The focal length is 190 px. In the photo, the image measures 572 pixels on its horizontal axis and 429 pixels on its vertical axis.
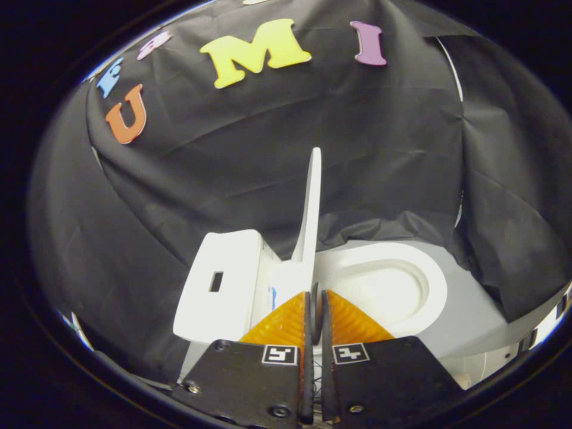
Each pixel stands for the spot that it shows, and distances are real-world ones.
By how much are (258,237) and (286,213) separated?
22.90 inches

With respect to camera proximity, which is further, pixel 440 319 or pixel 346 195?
pixel 346 195

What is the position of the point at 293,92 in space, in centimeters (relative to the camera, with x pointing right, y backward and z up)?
(0.6, -64.2, 58.0)

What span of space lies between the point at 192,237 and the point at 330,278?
1.003m

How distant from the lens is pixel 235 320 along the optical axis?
0.314m

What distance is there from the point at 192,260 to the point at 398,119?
61.78 inches

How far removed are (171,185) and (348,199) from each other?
101.0cm

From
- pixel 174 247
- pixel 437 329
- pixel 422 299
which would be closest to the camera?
pixel 422 299

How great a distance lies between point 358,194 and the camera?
40.31 inches

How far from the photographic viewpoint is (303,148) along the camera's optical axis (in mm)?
837

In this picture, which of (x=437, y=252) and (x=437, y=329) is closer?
(x=437, y=329)

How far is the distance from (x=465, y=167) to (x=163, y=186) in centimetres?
165.6

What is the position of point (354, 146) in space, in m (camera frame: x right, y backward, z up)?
(0.319, -0.827, 0.380)

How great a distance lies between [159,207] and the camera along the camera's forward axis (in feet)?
3.291

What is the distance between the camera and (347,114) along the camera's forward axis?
0.714 metres

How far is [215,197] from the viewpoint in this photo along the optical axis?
1003 mm

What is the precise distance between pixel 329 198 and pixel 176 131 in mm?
922

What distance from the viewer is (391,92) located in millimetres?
594

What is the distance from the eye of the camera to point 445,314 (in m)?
0.519

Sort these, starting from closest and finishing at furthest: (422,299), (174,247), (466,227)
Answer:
(422,299) → (466,227) → (174,247)

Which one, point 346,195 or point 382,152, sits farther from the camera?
point 346,195

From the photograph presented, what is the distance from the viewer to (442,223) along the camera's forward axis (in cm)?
89.5

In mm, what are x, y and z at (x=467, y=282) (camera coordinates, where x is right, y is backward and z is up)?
(913, -582, -409)
